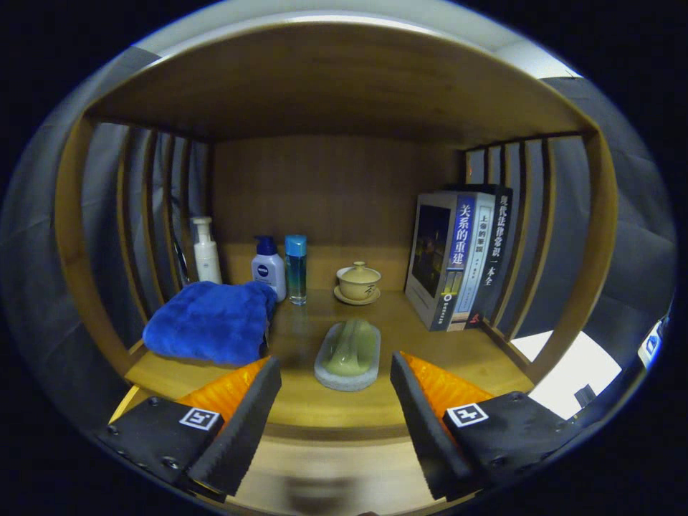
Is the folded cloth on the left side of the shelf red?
No, it's blue.
distance camera the spot at pixel [412, 387]
Use cm. Reply in plain English.
Close to 9.5 cm.
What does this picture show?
A wide-angle view of a wooden shelf holding a folded blue cloth, some bottles, a lidded cup, a green item on an oval dish and a few books, with two gripper fingers in front.
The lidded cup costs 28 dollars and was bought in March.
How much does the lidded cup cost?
28 dollars
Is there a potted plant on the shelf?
No, there isn't.
